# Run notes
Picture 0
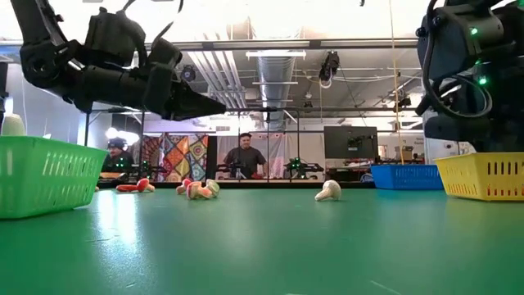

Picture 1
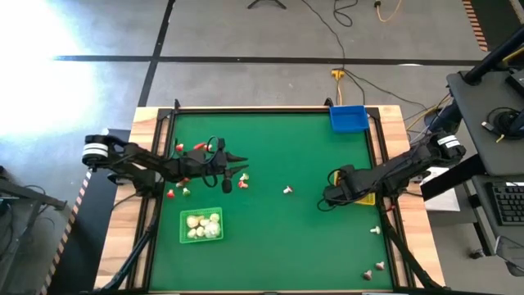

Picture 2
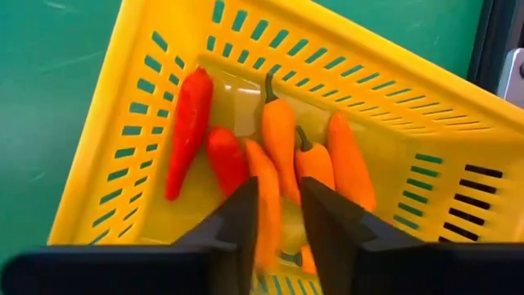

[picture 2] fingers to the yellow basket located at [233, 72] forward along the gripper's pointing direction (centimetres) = 2.8
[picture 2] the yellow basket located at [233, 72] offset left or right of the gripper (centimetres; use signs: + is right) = -2.3
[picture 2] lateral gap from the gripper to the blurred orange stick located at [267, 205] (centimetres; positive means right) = -0.8
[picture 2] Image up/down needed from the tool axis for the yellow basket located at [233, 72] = up
